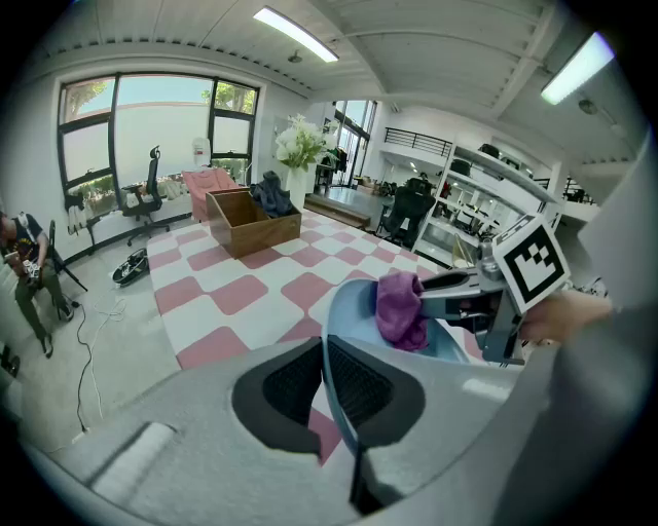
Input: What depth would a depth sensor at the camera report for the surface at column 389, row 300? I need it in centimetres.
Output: About 16.5 cm
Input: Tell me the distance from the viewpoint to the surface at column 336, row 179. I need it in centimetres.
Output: About 492.2 cm
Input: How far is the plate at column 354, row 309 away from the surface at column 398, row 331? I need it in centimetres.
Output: About 5.9 cm
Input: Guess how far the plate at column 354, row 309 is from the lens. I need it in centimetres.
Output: About 15.1 cm
